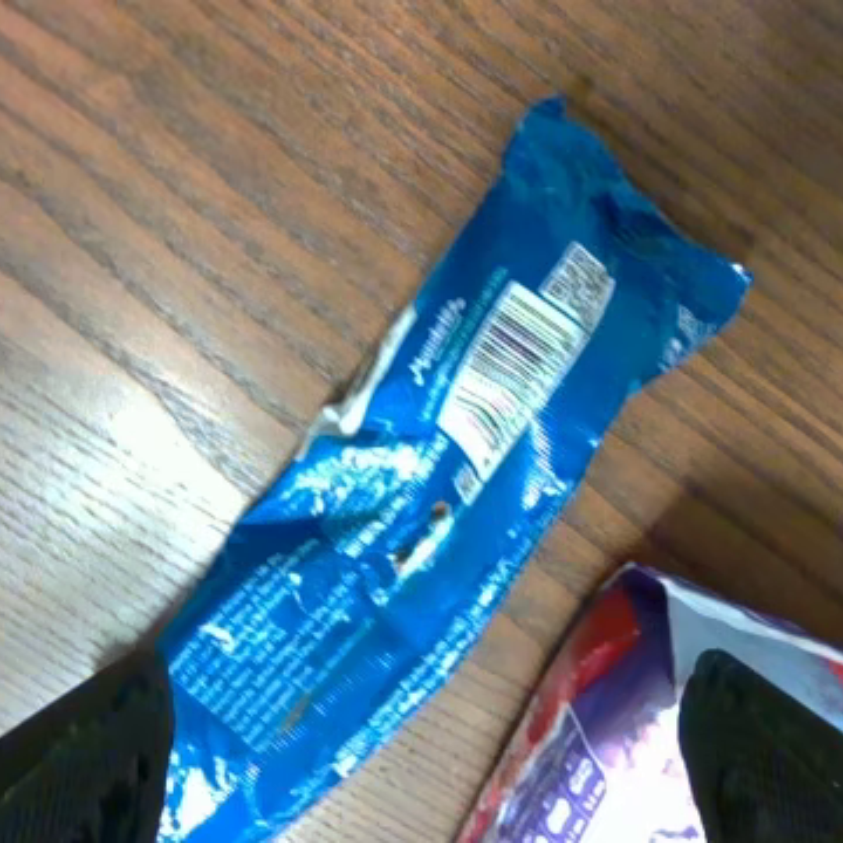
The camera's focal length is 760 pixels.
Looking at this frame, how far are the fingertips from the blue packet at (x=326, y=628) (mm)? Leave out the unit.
73
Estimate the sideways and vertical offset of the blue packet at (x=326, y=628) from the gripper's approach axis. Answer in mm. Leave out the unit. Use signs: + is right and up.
(-20, -40)
